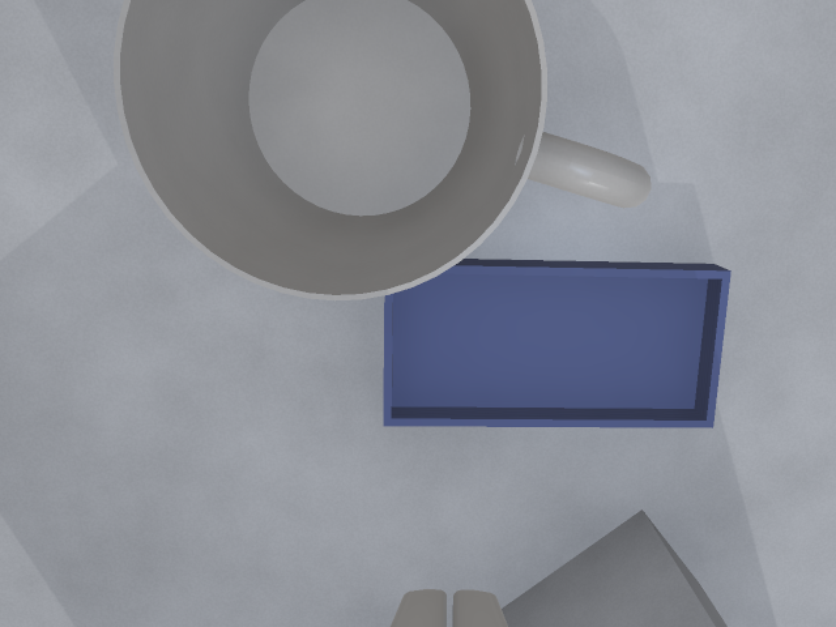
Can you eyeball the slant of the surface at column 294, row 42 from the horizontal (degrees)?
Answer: ~0 degrees
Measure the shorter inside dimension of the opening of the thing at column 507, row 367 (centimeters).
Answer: ~4.3 cm
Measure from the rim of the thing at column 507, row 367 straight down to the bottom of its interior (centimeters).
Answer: ~1.0 cm
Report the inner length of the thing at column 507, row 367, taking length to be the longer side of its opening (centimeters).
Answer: ~9.5 cm
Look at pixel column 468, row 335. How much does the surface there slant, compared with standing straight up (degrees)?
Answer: ~90 degrees
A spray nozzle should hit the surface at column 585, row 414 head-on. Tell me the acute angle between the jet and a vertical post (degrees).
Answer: ~87 degrees
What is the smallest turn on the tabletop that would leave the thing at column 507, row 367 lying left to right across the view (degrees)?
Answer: ~1 degree
